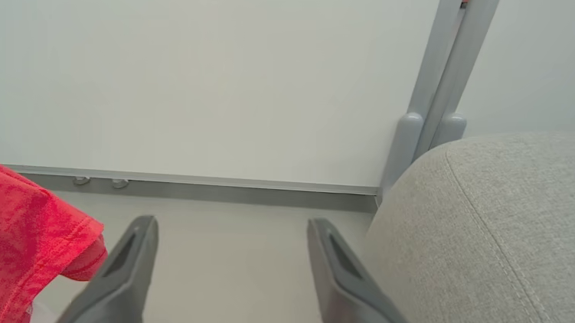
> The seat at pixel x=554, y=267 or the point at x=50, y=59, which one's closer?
the seat at pixel x=554, y=267
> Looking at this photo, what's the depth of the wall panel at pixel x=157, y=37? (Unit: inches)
about 23.5 inches
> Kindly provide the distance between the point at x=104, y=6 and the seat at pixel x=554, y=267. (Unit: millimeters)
about 628 millimeters
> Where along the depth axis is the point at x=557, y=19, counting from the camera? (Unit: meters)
about 0.612 meters
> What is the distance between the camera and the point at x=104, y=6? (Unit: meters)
about 0.566 meters
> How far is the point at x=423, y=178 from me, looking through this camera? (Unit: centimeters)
about 40.5 centimeters
